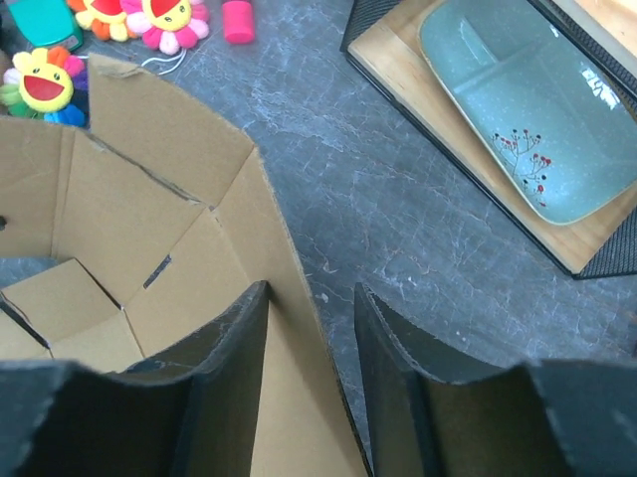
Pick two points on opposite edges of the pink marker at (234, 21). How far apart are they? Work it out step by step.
True size: about 2.6 cm
Edges: (223, 21), (253, 21)
Size in the image = 253 - 223 = 30 px
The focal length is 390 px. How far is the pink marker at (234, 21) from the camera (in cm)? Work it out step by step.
Depth = focal length * true size / size in the image = 390 * 2.6 / 30 = 33.8 cm
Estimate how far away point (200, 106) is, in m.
0.143
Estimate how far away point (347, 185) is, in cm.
34.0
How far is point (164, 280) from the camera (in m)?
0.229
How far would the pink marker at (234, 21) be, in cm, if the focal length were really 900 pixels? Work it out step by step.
Depth = focal length * true size / size in the image = 900 * 2.6 / 30 = 78.0 cm
